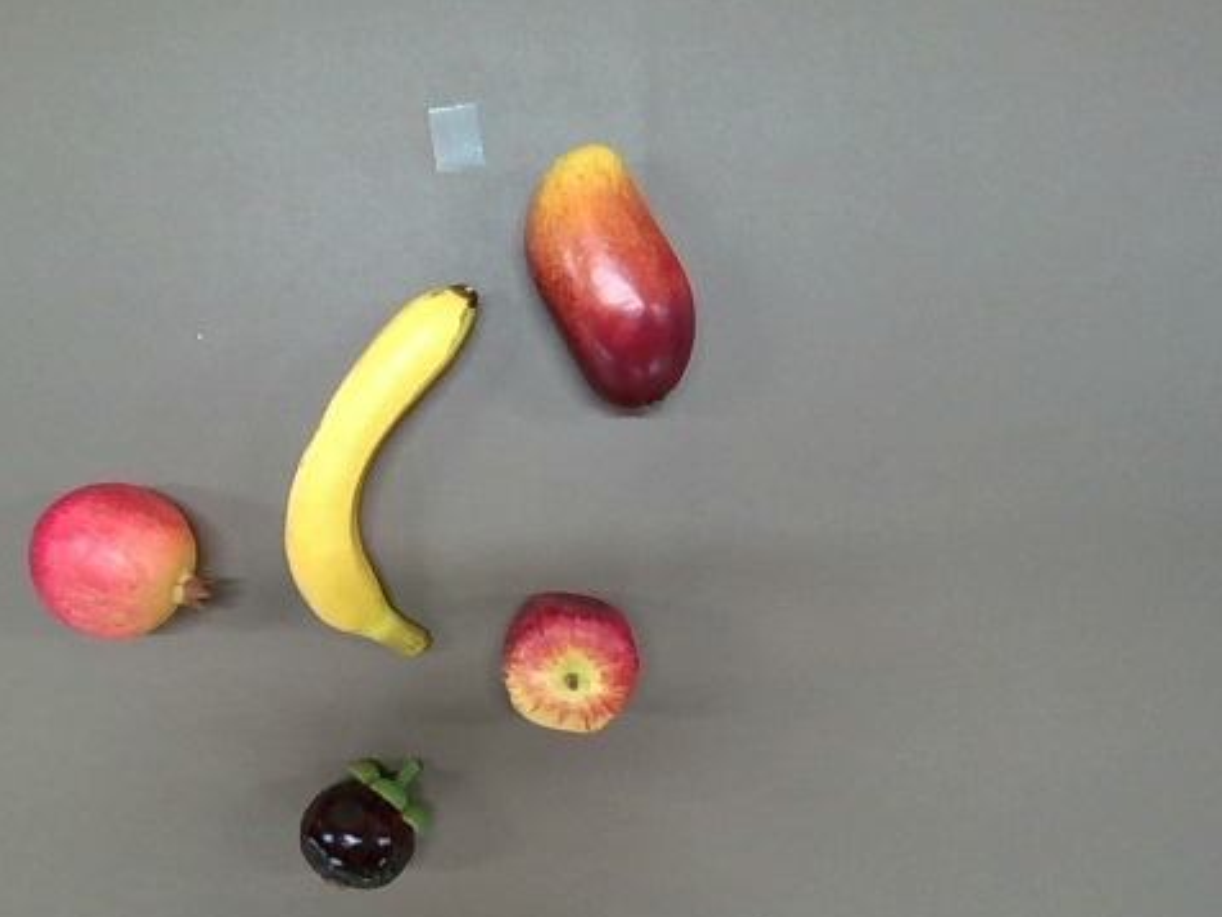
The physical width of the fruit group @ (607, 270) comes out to 61 mm.
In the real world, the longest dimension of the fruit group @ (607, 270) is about 115 mm.
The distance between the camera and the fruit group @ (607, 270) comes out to 449 mm.
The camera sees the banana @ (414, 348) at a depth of 478 mm.
